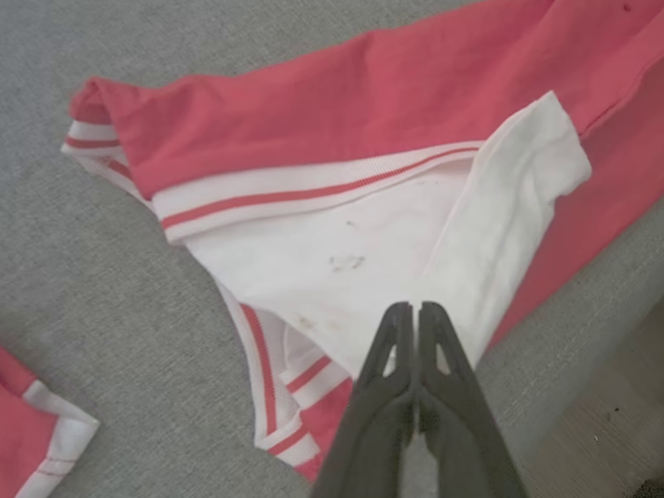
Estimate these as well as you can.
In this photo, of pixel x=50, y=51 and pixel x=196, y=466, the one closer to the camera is pixel x=196, y=466.
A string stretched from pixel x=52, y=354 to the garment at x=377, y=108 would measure 0.153 metres.
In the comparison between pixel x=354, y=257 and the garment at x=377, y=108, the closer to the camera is pixel x=354, y=257.
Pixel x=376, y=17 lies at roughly 0.230 metres from the camera.
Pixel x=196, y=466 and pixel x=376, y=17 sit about 0.215 metres from each other.
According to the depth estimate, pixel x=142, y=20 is 0.223 metres from the camera.
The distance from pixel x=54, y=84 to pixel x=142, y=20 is 0.047 metres.
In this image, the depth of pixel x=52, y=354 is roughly 0.175 metres.
